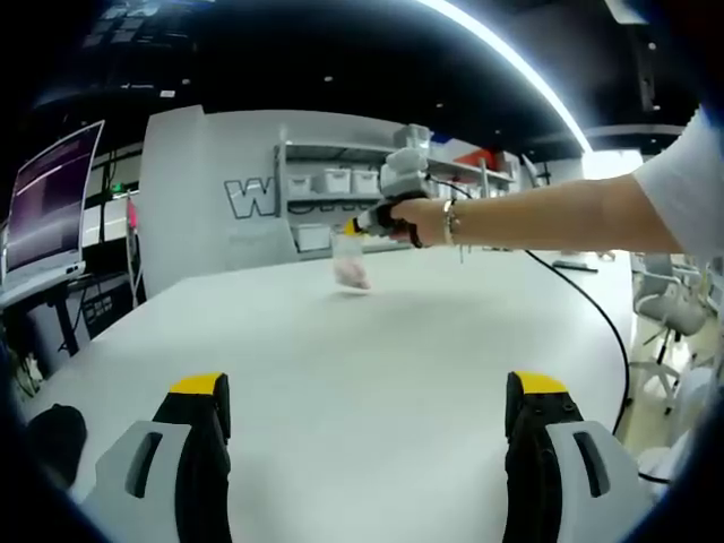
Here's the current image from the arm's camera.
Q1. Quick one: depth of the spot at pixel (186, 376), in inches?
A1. It's 7.0 inches away.

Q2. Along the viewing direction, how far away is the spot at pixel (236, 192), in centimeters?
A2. Its depth is about 234.8 centimeters.

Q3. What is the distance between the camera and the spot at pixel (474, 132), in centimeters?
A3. Its depth is about 345.2 centimeters.

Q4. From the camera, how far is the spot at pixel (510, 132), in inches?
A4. Approximately 129.8 inches.

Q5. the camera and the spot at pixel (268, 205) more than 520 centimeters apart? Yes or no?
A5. no

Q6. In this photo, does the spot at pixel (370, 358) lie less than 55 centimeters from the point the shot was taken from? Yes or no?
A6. yes

